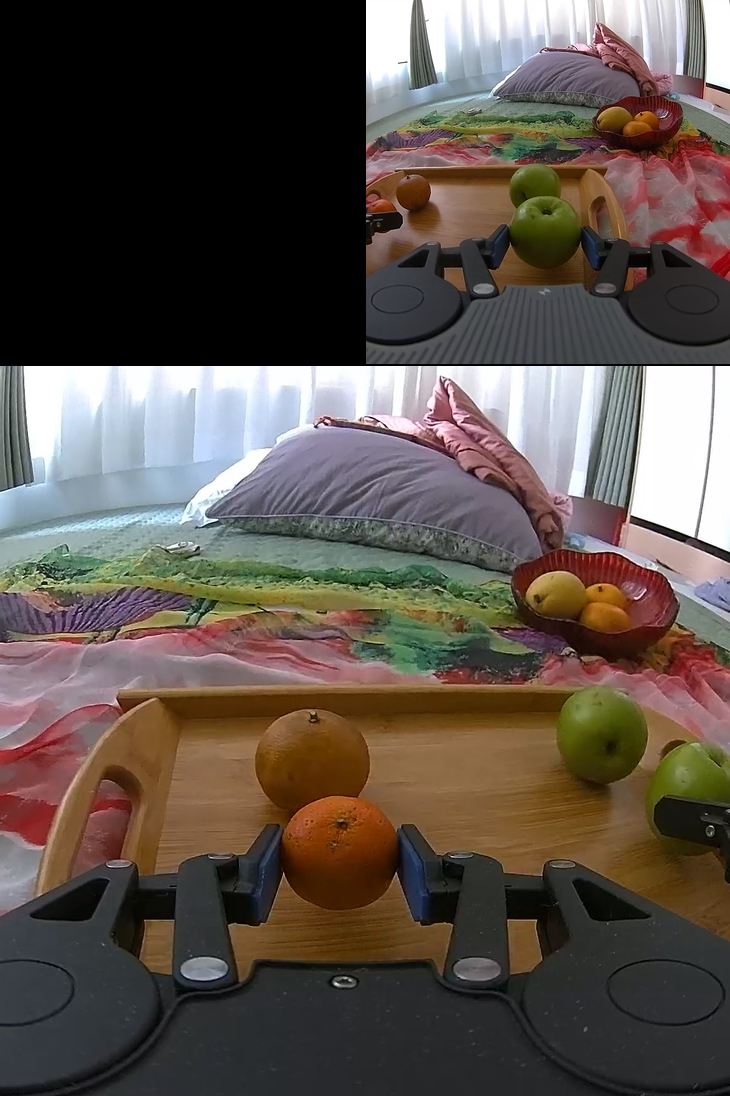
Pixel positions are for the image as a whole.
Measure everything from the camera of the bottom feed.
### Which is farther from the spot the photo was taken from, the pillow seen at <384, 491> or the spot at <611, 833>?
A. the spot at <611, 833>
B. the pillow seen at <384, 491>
B

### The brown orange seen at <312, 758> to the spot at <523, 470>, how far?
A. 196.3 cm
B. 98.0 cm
B

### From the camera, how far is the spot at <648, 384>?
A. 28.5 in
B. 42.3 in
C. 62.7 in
B

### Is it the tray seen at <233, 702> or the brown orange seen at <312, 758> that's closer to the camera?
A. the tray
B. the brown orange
B

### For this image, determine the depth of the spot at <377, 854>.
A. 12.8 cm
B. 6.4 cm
A

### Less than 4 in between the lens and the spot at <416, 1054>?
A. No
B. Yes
B

